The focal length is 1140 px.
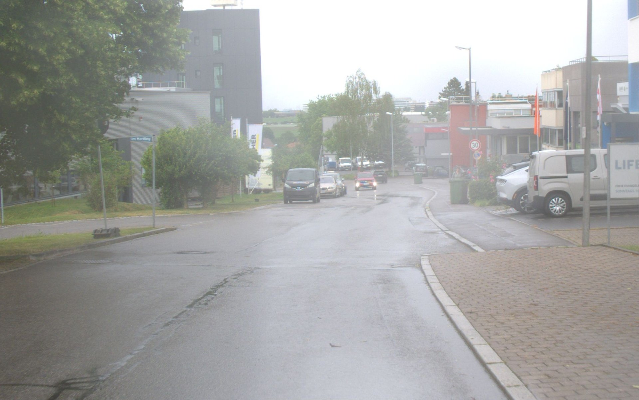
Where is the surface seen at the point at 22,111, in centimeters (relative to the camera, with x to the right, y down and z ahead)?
(-514, -147, 1987)

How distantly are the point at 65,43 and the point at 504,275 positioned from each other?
7.53 metres

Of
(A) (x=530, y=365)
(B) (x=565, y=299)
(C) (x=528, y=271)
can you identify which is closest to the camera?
(A) (x=530, y=365)

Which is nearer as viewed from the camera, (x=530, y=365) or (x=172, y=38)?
(x=530, y=365)

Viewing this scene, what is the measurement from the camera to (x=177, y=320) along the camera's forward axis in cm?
1193

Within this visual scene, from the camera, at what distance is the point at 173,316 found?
1236cm

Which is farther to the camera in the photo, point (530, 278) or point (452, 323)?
point (530, 278)

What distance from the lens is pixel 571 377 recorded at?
8.41 metres

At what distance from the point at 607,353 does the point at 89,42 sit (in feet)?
38.8

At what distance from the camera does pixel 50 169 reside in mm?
20377

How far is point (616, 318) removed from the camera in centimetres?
1135

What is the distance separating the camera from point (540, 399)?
300 inches

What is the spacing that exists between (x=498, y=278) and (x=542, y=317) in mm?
4359

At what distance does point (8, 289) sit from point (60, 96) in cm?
520

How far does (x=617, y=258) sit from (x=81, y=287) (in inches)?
329

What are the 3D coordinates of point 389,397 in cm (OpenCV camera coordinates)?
(50, 140, 798)

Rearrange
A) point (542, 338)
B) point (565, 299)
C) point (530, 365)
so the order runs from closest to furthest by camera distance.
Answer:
point (530, 365)
point (542, 338)
point (565, 299)

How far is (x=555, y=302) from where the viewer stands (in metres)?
13.0

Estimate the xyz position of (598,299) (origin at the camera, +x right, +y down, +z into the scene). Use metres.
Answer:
(3.16, 1.16, 12.81)

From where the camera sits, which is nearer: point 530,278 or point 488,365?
point 488,365

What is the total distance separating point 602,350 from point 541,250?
12.3 m

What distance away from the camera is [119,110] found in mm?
22001

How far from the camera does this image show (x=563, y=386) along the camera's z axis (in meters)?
8.03
